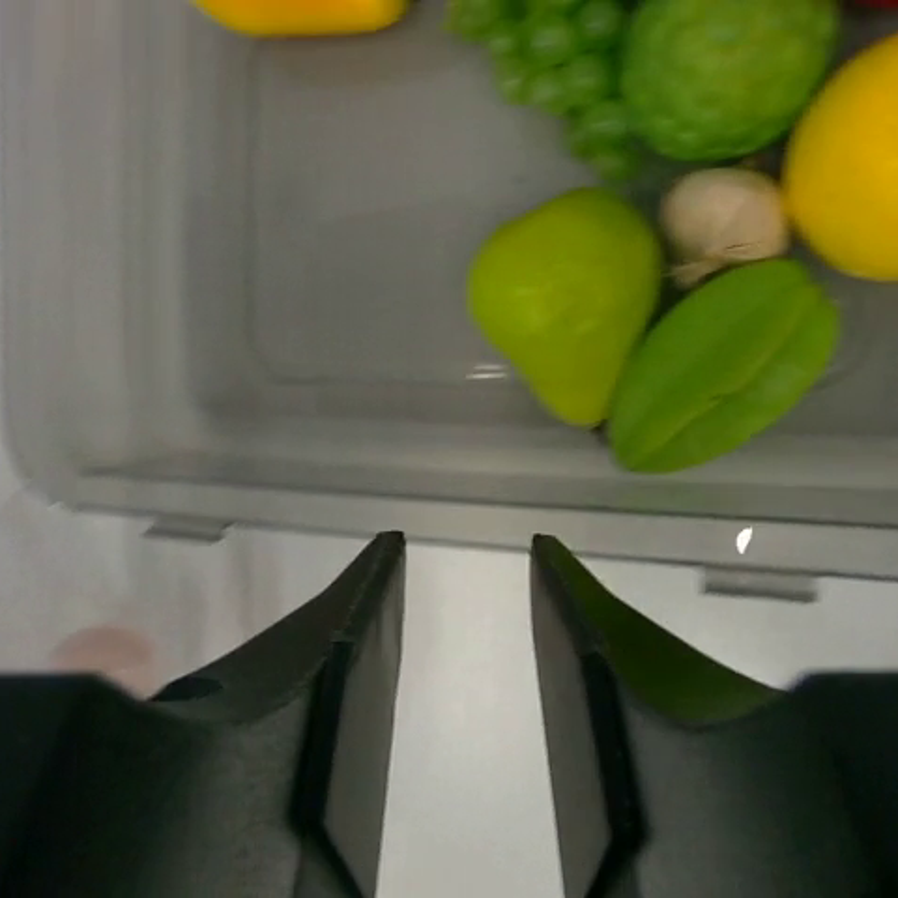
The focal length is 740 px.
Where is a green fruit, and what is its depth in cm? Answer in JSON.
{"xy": [747, 345], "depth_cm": 25.8}
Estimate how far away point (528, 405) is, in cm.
33.6
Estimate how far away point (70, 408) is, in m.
0.341
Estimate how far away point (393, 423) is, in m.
0.357
